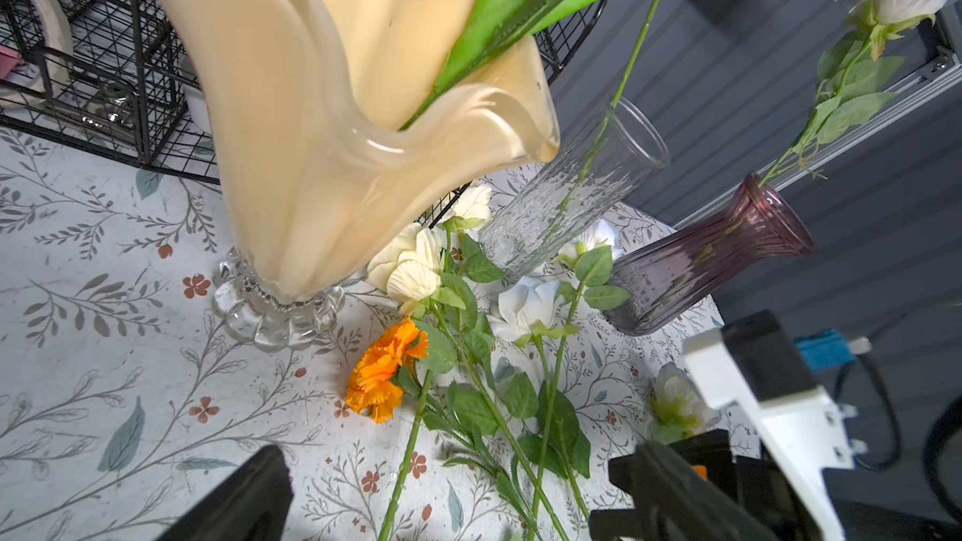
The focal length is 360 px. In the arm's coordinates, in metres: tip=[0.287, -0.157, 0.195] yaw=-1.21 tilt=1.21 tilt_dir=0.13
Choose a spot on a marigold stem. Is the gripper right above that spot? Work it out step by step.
Marigold stem: at (405, 464)
Where the gripper would land: (305, 522)
Gap right in the image ≈ 0.052 m
Gap up in the image ≈ 0.030 m
Image right, in the arm's axes = (cos(yaw), sin(yaw)) = (cos(-1.21), sin(-1.21)) = (0.353, -0.936)
Image up, in the arm's axes = (-sin(yaw), cos(yaw)) = (0.936, 0.353)
Move = gap right * image right + gap up * image up = 0.052 * (0.353, -0.936) + 0.030 * (0.936, 0.353) = (0.046, -0.038) m
Goal = tip + move = (0.287, -0.157) + (0.046, -0.038) = (0.333, -0.195) m
Distance to move = sqrt(0.046^2 + (-0.038)^2) = 0.060 m
Lined up (within 0.02 m)? 0.060 >= 0.02, so no
